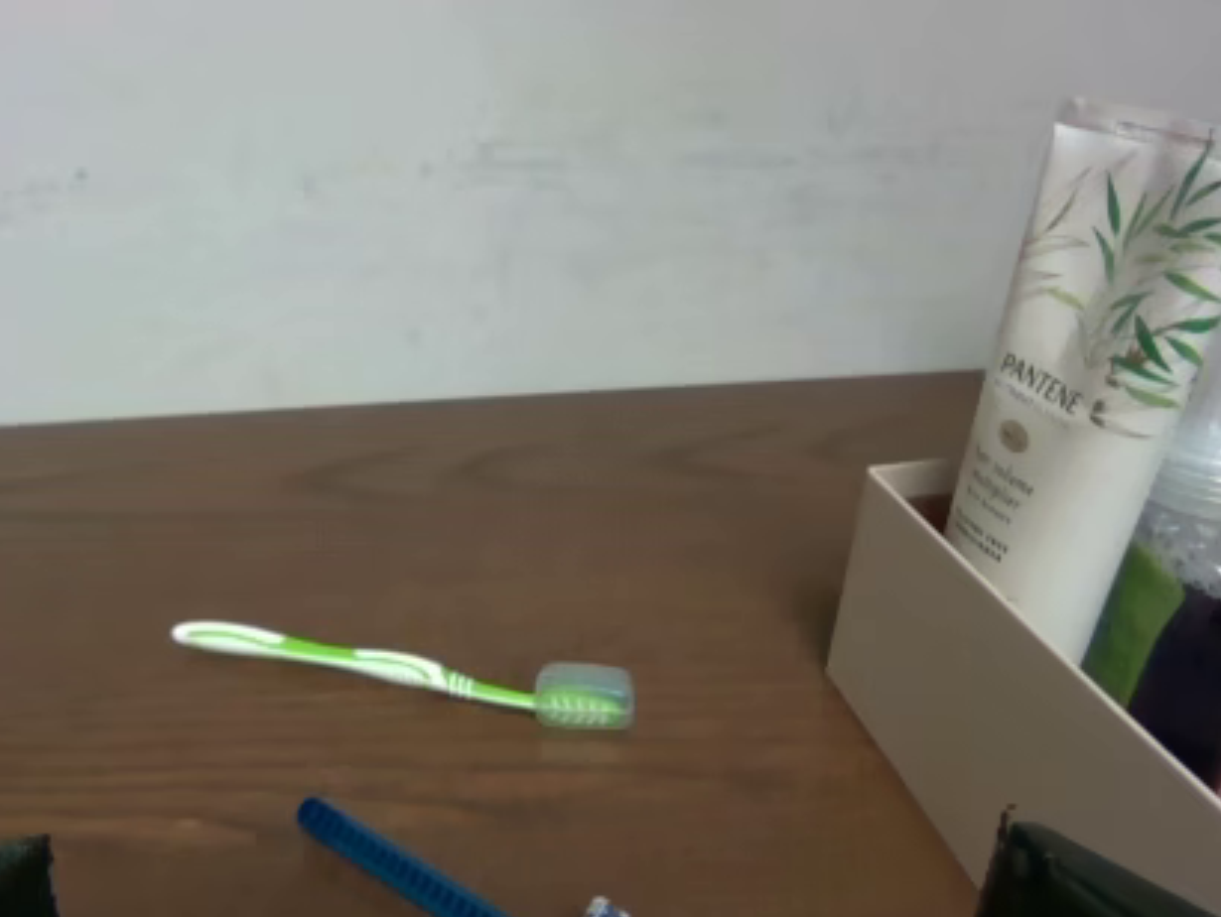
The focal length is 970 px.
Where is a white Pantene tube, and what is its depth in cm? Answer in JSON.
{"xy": [1159, 183], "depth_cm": 23.4}
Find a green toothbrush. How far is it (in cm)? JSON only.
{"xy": [585, 695], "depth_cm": 35.5}
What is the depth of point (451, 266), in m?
0.575
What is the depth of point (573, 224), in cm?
57.1
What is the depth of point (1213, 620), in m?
0.266
